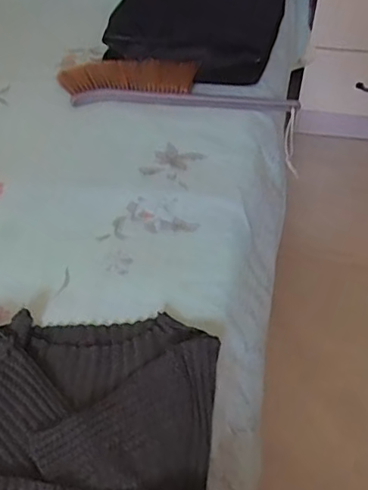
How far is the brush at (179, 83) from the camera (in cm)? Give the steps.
Edge pixels: (70, 96), (298, 101)
True size parallel to the image plane ≈ 35.3 cm
Size in pixels = √((298 − 70)² + (101 − 96)²) = 228 px
Focal length ≈ 510 px
Distance = focal length × true size ÷ size in pixels = 510 × 35.3 ÷ 228 = 79.0 cm
